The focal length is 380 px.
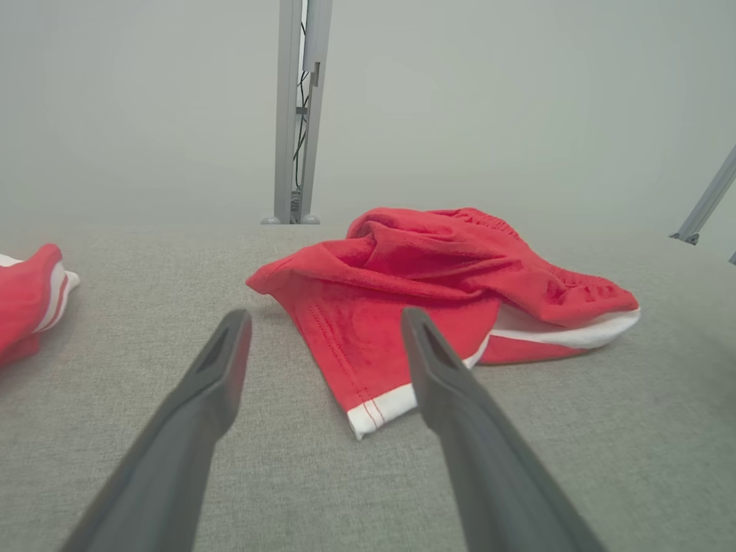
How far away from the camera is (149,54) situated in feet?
1.608

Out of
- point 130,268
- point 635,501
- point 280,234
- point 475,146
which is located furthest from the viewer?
point 475,146

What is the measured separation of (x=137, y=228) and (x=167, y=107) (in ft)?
0.911

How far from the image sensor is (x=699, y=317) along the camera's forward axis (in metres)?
0.371

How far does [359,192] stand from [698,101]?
2.316 ft

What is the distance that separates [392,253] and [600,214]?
836 millimetres

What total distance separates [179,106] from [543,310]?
0.559m

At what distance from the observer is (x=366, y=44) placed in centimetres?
58.1

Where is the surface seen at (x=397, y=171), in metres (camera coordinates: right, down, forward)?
(0.054, -0.197, 0.720)

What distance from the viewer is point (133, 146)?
1.807ft

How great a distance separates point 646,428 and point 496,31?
61.7 cm

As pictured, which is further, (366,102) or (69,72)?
(366,102)

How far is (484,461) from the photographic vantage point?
6.5cm

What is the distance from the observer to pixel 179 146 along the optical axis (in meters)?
0.572

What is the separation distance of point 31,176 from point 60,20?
237 millimetres

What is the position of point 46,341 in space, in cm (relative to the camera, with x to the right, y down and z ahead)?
(-19.6, 4.1, 21.3)

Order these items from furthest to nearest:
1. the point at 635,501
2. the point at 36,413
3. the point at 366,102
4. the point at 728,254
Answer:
the point at 728,254, the point at 366,102, the point at 635,501, the point at 36,413

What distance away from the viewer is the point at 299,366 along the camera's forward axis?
232mm

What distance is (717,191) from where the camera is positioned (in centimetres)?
90.4

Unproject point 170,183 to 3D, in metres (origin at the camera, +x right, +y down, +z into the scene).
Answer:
(-0.328, -0.154, 0.601)

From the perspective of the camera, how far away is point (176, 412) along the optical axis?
6.8 centimetres

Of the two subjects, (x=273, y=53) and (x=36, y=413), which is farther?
(x=273, y=53)

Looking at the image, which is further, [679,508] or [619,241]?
[619,241]
